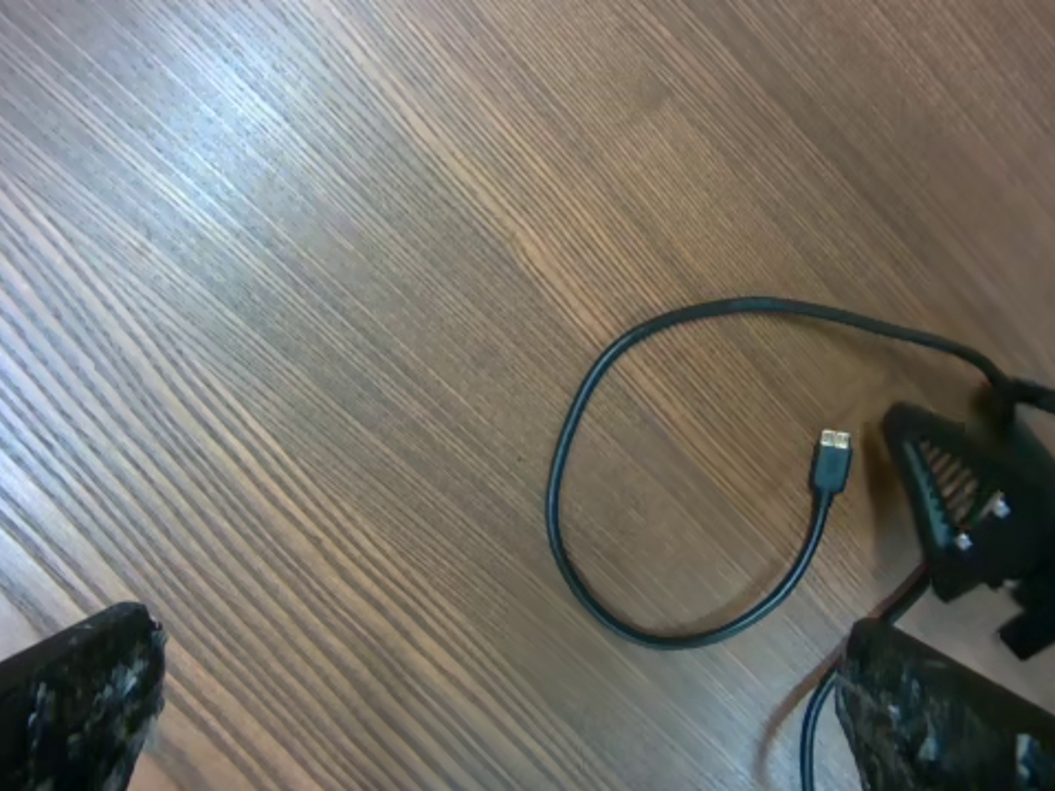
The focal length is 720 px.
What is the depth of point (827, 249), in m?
0.323
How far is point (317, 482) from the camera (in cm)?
28.7
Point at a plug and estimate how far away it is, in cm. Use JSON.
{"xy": [831, 449], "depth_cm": 32.0}
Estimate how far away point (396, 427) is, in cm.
29.1
